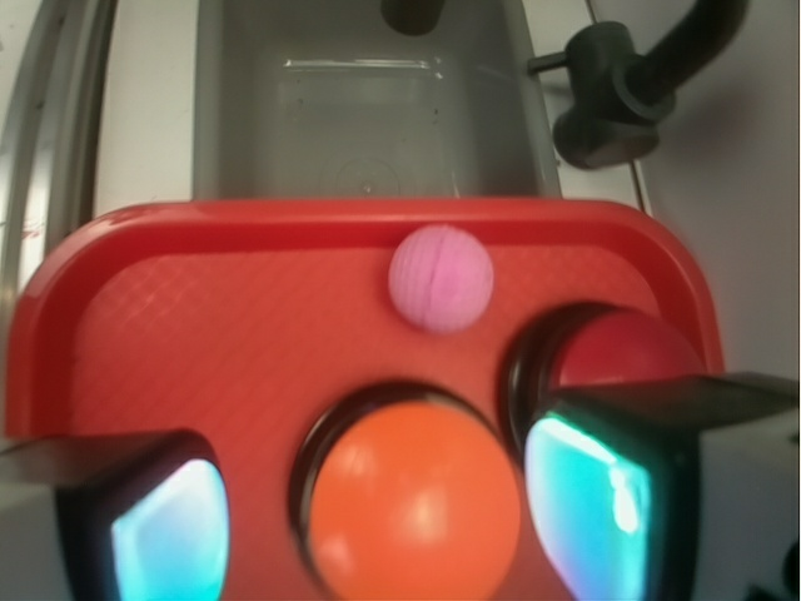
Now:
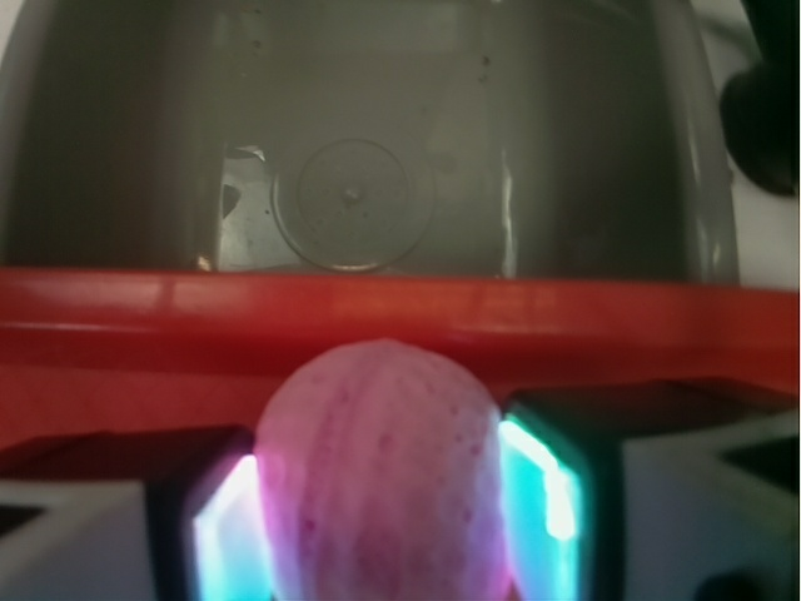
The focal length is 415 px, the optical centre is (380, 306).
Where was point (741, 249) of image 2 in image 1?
[567, 194]
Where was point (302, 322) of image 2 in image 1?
[395, 217]
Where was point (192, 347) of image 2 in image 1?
[348, 233]
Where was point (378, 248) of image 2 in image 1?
hidden
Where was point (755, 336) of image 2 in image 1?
[563, 216]
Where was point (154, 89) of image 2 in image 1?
[250, 127]
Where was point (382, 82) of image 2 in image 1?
[378, 123]
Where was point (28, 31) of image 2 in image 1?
[204, 91]
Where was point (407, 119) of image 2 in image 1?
[395, 145]
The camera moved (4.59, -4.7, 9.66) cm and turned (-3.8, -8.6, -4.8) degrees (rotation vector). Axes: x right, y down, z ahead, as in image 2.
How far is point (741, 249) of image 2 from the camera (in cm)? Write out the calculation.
In image 1: (567, 194)
Lens distortion: too large to triangulate
Depth by eye ≈ 8.7 cm
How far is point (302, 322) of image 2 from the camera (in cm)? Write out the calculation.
In image 1: (395, 217)
Lens distortion: small
Without the rotation = (395, 217) rotated by (3.8, 8.6, 4.8) degrees = (468, 190)
Parallax in x = 468 - 302 = 166 px
Pixels from centre = 468 - 380 = 88 px
Depth = (focal length * move right - pixels from centre * move ahead) / parallax = (415 * 4.59 - 88 * 9.66) / 166 = (1904.85 - 850.08) / 166 = 1054.77 / 166 = 6.4 cm
